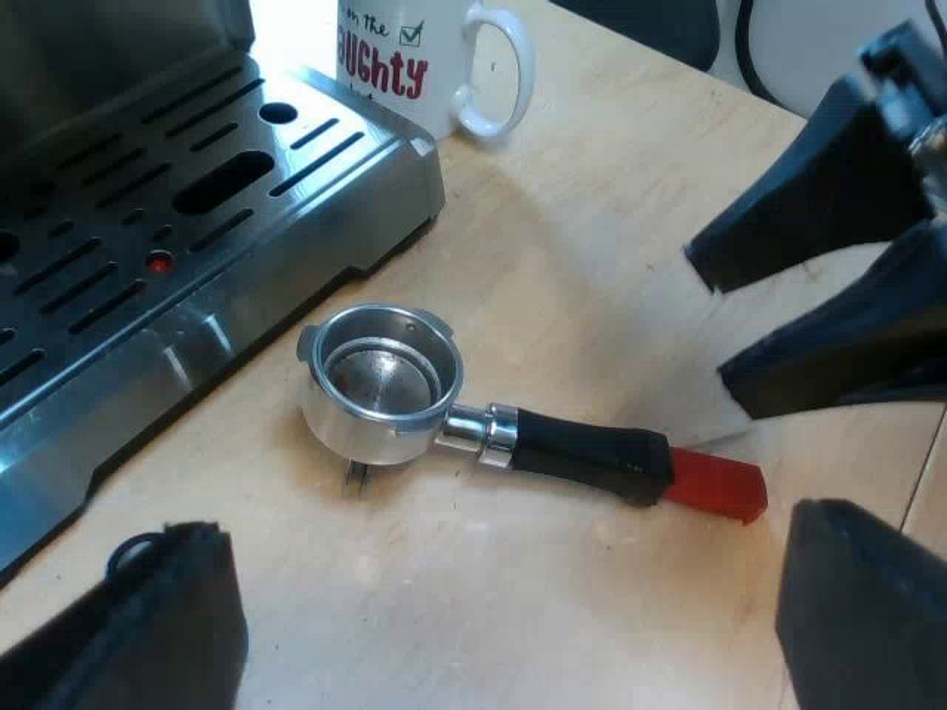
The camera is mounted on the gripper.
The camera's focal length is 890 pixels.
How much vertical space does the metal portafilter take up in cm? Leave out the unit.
6.8

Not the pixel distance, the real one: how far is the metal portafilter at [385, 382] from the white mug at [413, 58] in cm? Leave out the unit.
22.0

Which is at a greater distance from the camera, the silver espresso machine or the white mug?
white mug

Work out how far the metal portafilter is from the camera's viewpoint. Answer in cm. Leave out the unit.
36.4

